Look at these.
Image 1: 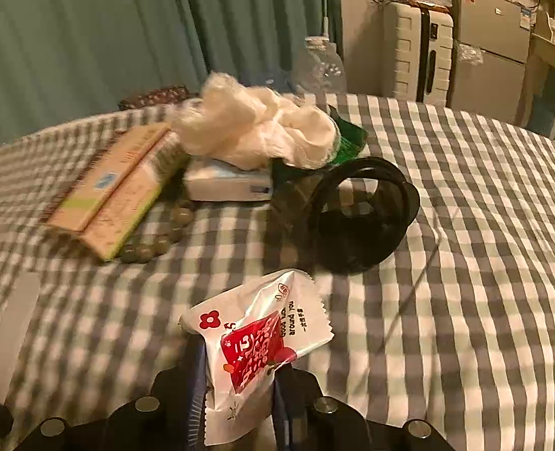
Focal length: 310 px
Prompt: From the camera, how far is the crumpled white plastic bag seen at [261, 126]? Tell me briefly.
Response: The crumpled white plastic bag seen at [261, 126] sits 16.2 centimetres from the camera.

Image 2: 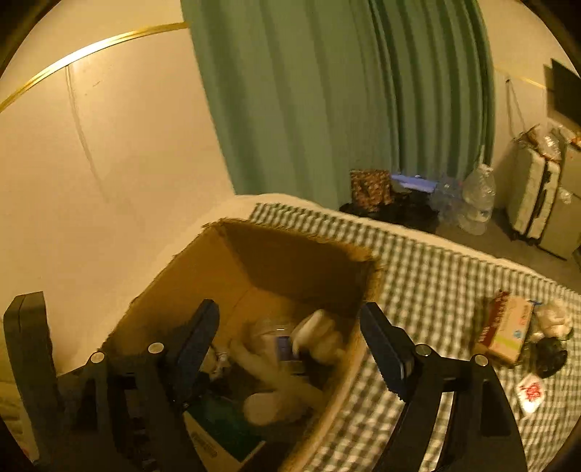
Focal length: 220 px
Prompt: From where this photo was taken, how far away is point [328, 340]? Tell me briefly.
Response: The z-distance from the camera to point [328, 340] is 21.9 centimetres.

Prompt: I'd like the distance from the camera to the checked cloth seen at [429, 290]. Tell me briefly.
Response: Along the camera's viewing axis, the checked cloth seen at [429, 290] is 28.3 centimetres out.

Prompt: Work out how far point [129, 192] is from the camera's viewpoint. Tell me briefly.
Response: From the lens, point [129, 192] is about 37.2 centimetres away.

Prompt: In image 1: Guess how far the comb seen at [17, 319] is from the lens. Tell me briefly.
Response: The camera sees the comb seen at [17, 319] at a depth of 15.0 centimetres.

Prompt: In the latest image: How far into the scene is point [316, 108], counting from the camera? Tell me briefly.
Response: Seen from the camera, point [316, 108] lies at a depth of 82.8 centimetres.

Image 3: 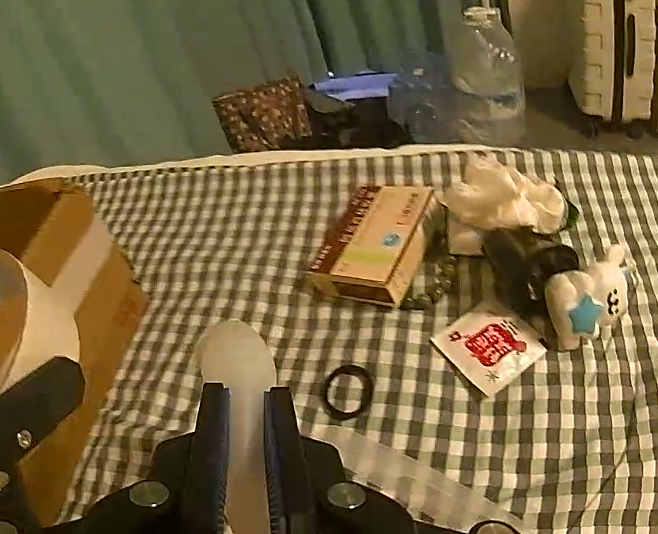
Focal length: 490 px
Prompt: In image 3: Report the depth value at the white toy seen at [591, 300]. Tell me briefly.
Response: The white toy seen at [591, 300] has a depth from the camera of 28.2 centimetres.

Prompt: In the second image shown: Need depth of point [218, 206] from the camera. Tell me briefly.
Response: From where the picture was taken, point [218, 206] is about 56.9 centimetres away.

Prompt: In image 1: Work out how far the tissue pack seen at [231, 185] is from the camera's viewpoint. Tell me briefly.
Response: The tissue pack seen at [231, 185] is at a depth of 18.1 centimetres.

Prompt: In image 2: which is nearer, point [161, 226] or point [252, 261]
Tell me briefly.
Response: In the comparison between point [161, 226] and point [252, 261], the closer to the camera is point [252, 261].

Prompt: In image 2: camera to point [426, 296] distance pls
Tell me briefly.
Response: Relative to the camera, point [426, 296] sits at a depth of 27.8 centimetres.

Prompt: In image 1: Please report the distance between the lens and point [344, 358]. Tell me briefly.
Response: The z-distance from the camera to point [344, 358] is 12.6 centimetres.

